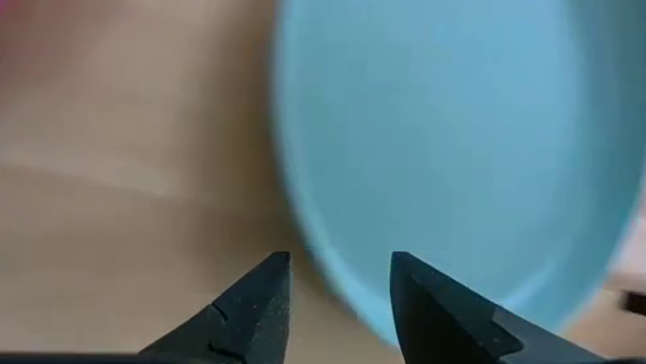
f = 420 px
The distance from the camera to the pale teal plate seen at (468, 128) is 16 cm.
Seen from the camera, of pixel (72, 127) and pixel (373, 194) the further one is pixel (373, 194).
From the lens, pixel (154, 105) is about 11 cm away.
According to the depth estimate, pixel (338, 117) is 13 cm from the camera.
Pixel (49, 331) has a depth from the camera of 10 cm.
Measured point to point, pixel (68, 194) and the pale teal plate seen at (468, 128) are 13 cm apart.
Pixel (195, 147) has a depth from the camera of 11 cm.
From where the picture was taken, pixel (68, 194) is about 10 cm away.
